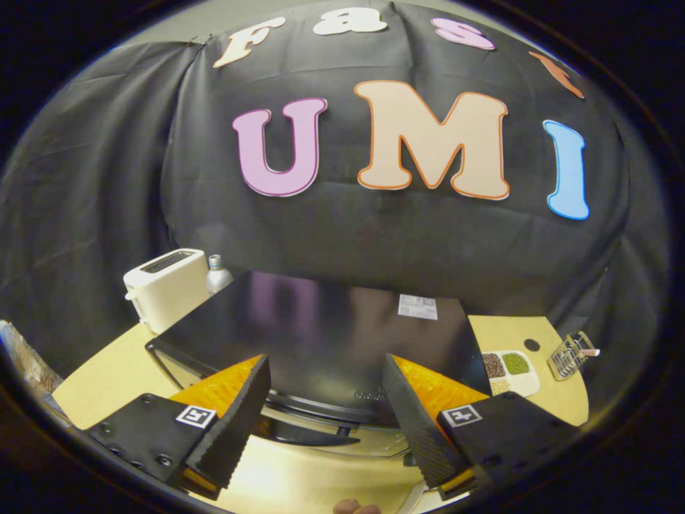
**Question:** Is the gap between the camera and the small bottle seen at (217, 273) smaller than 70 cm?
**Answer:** yes

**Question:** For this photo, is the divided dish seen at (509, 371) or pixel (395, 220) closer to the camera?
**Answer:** the divided dish seen at (509, 371)

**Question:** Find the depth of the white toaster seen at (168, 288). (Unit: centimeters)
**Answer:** 38.2 cm

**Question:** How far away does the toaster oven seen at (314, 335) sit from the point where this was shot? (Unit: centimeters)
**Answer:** 20.6 cm

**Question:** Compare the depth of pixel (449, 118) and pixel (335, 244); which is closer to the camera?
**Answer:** pixel (449, 118)

